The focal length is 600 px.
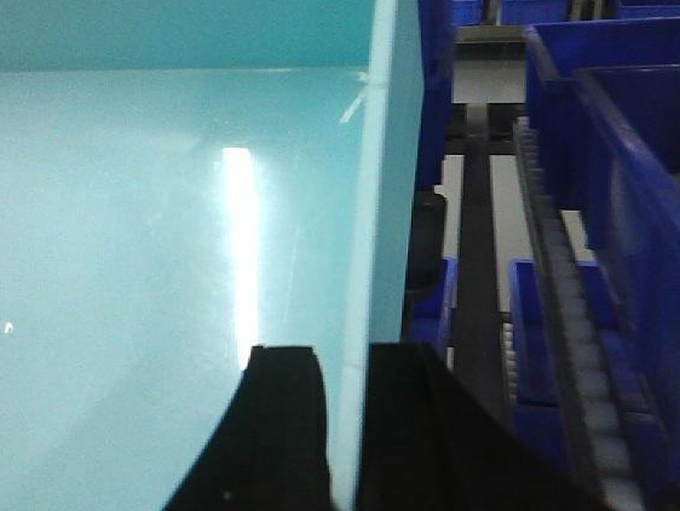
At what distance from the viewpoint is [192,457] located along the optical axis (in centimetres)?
20.2

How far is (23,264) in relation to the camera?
8.84 inches

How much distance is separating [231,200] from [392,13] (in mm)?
106

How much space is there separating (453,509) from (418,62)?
19.1 cm

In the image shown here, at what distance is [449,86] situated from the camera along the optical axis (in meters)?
0.633

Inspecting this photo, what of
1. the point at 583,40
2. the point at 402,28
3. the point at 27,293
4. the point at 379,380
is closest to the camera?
the point at 379,380

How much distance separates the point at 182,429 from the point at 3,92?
17.1 cm

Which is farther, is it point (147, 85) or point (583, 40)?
point (583, 40)

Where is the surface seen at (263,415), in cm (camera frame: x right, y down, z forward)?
(-1.1, 2.4, 9.0)

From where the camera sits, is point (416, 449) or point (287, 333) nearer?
point (416, 449)

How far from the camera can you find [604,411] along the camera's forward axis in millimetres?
480

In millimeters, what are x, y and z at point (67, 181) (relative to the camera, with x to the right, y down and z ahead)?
(-106, -29, 231)

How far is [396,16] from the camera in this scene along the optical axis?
0.500 ft

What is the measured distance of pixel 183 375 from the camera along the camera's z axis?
20.1cm

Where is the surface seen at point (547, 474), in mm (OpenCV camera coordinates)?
(27, 28, 79)

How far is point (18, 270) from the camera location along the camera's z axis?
0.224 meters

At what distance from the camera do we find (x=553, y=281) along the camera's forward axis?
62.8cm

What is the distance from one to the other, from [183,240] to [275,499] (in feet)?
0.530

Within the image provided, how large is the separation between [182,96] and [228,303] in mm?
93

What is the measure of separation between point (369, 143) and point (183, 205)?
0.378ft

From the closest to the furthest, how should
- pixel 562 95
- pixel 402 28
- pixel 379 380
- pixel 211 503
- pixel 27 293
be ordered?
pixel 211 503 < pixel 379 380 < pixel 402 28 < pixel 27 293 < pixel 562 95

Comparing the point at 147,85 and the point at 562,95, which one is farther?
the point at 562,95

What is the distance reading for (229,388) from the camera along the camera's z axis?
206 mm
